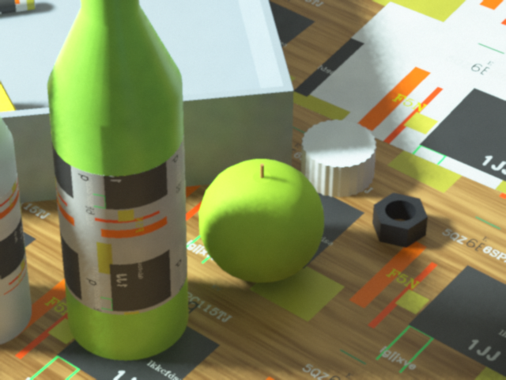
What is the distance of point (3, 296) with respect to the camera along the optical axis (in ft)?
3.478

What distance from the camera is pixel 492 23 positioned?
4.399 ft

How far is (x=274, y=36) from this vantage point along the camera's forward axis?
1200 mm

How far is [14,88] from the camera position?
127.2 cm

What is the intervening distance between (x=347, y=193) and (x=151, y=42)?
277mm

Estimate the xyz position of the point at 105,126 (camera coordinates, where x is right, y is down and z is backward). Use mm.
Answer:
(-80, -35, -952)

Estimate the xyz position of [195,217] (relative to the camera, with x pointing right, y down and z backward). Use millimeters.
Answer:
(-39, 18, -1173)

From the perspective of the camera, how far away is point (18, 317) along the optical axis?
3.549 feet

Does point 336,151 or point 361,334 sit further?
point 336,151

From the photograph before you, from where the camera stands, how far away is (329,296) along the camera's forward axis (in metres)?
1.117

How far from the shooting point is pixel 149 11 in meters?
1.345

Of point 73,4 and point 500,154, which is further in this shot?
point 73,4

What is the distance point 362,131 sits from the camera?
1.199 meters

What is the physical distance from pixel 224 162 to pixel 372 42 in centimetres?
19.7

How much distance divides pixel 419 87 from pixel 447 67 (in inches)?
1.31

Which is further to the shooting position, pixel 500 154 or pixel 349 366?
pixel 500 154

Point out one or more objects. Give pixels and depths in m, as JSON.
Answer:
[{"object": "cap", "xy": [338, 157], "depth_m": 1.178}]

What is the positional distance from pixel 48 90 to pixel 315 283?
0.246 m
